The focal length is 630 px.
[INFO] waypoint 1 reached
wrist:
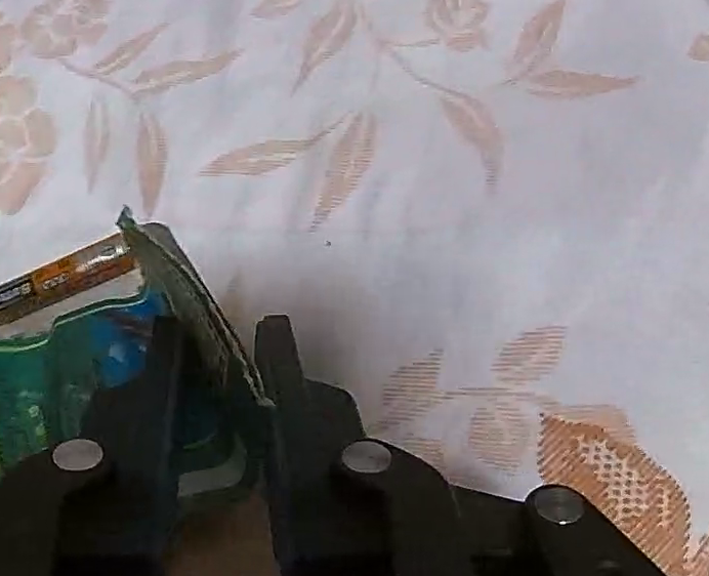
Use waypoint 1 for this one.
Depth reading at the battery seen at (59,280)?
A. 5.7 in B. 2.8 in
A.

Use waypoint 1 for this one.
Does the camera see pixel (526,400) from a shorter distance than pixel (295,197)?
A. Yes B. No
A.

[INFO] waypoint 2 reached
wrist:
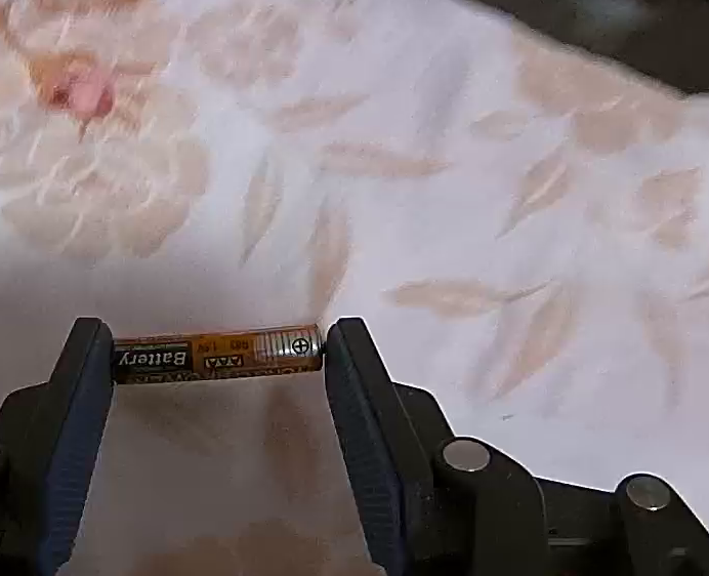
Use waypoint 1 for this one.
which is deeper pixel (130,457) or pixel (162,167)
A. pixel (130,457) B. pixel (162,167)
B.

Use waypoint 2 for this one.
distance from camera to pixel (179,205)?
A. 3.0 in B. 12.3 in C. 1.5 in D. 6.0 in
D.

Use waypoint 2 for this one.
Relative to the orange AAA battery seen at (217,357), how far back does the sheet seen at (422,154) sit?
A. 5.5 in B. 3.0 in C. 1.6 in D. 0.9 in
C.

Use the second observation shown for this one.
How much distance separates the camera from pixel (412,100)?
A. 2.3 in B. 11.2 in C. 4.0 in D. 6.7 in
D.

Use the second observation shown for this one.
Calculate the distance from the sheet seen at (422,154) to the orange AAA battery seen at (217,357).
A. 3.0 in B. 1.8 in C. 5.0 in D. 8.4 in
A.

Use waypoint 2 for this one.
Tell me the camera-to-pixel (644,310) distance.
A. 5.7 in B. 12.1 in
A.

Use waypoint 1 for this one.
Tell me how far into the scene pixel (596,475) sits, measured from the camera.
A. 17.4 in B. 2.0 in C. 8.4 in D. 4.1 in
D.

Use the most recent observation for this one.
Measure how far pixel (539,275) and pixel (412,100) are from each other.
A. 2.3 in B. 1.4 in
A.

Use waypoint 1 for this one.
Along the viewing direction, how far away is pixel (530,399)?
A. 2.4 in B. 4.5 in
B.

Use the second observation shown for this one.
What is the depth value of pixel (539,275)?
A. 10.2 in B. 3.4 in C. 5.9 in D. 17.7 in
C.

